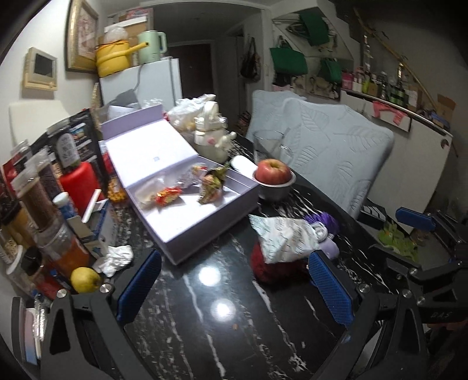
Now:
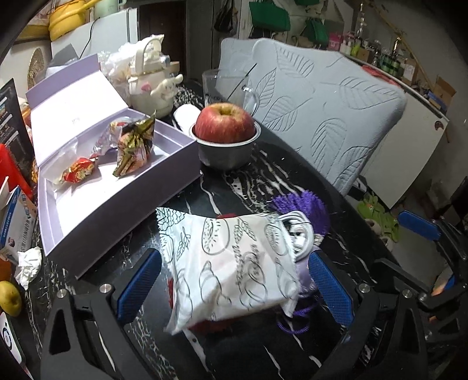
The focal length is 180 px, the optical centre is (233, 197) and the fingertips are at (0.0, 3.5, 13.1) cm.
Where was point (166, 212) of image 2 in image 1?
[253, 217]
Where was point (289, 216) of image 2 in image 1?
[313, 225]
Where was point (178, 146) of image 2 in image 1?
[246, 186]
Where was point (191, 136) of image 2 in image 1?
[254, 180]
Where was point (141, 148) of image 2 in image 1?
[219, 186]
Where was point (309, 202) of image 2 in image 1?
[326, 218]
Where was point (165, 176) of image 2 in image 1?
[241, 204]
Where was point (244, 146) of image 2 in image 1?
[287, 187]
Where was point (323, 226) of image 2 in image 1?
[334, 230]
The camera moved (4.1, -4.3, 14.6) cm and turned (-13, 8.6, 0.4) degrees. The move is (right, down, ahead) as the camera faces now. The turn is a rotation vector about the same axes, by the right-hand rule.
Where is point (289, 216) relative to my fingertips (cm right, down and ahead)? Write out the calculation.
In image 1: (313, 225)
Lens distortion: too large to triangulate
Depth ≈ 19.0 cm
Right of the camera ≈ 6.2 cm
Down from the camera ≈ 2.1 cm
From the fingertips = (right, down, depth) - fingertips = (6.2, 2.1, 19.0) - (0.0, 3.5, 13.1) = (6.2, -1.4, 5.9) cm
Is that point where the fingertips would close? no
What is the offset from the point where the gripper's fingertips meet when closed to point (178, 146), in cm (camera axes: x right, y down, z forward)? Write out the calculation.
In image 1: (246, 186)
Lens distortion: too large to triangulate
Depth ≈ 23.7 cm
Right of the camera ≈ -7.6 cm
Down from the camera ≈ -7.2 cm
From the fingertips = (right, down, depth) - fingertips = (-7.6, -7.2, 23.7) - (0.0, 3.5, 13.1) = (-7.6, -10.7, 10.6) cm
Is that point where the fingertips would close? no
